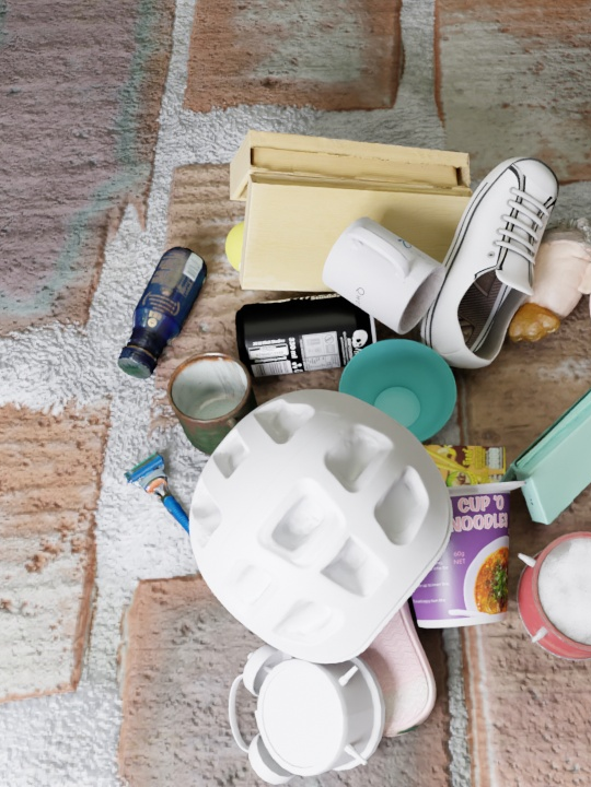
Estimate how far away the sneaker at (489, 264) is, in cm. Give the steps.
Opposite edges: (529, 157), (453, 368)
Actual span parallel to the image plane ≈ 23.7 cm
Span in pixels = √((529 − 453)² + (368 − 157)²) = 224 px
Focal length ≈ 1000 px
Distance = focal length × actual span / span in pixels = 1000 × 23.7 / 224 = 105.8 cm
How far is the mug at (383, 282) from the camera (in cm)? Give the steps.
Opposite edges: (334, 243), (431, 306)
Actual span parallel to the image plane ≈ 11.7 cm
Span in pixels = √((431 − 334)² + (306 − 243)²) = 116 px
Distance = focal length × actual span / span in pixels = 1000 × 11.7 / 116 = 100.9 cm
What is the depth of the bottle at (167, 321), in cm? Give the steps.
Opposite edges: (192, 250), (130, 375)
Actual span parallel to the image plane ≈ 15.6 cm
Span in pixels = √((192 − 130)² + (375 − 250)²) = 140 px
Distance = focal length × actual span / span in pixels = 1000 × 15.6 / 140 = 111.4 cm
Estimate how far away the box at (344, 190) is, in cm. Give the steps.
Opposite edges: (229, 183), (472, 193)
Actual span parallel to the image plane ≈ 26.9 cm
Span in pixels = √((472 − 229)² + (193 − 183)²) = 243 px
Distance = focal length × actual span / span in pixels = 1000 × 26.9 / 243 = 110.7 cm
